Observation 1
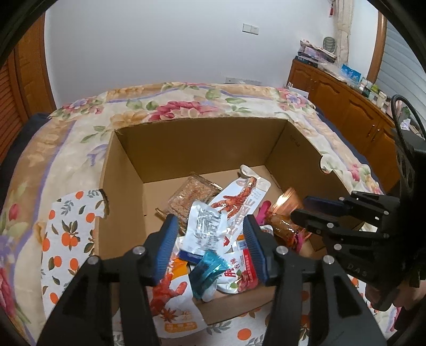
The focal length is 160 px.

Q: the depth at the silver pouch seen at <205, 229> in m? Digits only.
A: 0.220
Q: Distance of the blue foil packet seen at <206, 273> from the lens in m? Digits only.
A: 0.179
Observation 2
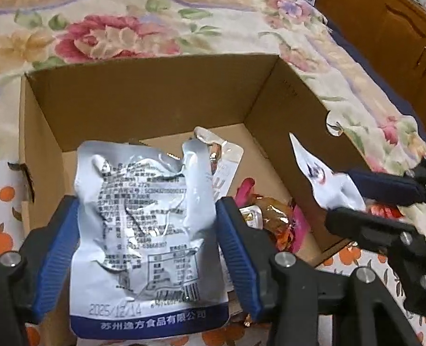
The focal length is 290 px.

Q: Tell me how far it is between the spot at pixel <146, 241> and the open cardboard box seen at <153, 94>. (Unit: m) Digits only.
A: 0.235
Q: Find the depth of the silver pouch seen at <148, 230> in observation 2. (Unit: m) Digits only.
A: 0.109
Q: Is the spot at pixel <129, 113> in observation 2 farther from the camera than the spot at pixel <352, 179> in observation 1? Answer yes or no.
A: No.
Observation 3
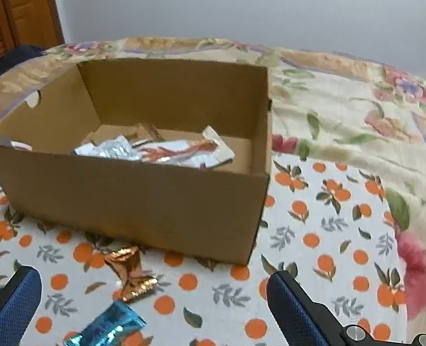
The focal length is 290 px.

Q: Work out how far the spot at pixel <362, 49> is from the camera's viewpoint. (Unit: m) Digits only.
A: 1.484
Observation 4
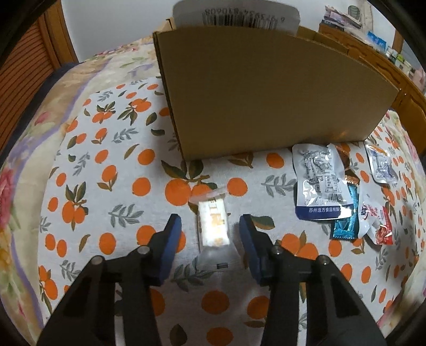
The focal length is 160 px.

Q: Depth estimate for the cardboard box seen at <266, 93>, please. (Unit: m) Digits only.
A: 0.101
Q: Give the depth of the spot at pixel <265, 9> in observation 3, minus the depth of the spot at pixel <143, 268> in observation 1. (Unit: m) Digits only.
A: 1.410
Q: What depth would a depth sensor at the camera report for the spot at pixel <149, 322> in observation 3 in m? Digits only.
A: 0.236
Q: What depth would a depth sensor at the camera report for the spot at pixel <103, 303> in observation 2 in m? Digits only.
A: 0.101
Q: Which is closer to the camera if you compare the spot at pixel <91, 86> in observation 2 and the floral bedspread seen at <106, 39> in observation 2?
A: spot at pixel <91, 86> in observation 2
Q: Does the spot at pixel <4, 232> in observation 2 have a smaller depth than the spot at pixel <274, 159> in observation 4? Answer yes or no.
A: No.
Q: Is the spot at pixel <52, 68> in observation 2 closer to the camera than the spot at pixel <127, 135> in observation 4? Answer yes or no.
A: No.
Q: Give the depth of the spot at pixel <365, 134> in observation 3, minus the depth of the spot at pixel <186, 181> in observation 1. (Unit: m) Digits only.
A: 0.247
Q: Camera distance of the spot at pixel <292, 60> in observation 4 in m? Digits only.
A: 0.075
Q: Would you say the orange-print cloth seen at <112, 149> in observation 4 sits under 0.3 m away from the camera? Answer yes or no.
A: Yes.
